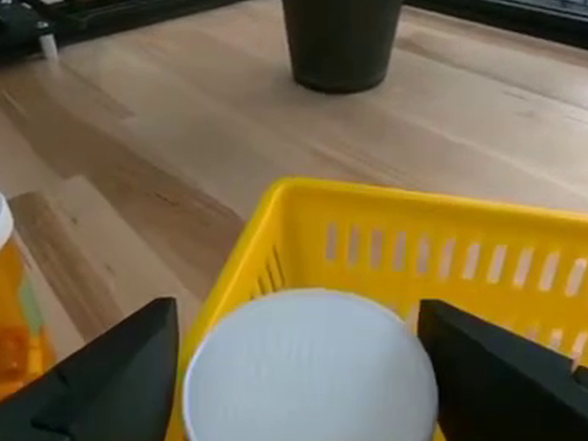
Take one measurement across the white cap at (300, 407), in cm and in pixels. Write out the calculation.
Actual size ≈ 4.3 cm
Endpoints: (183, 407), (438, 407)
Size in pixels = 438 - 183 = 255 px
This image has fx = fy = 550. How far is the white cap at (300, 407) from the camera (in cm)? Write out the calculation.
Depth = focal length × actual size / size in pixels = 550 × 4.3 / 255 = 9.3 cm
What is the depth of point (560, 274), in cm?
14.9
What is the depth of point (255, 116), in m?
0.343
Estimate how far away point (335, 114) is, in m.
0.339
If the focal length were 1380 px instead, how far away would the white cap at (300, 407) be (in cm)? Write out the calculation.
Depth = focal length × actual size / size in pixels = 1380 × 4.3 / 255 = 23.3 cm
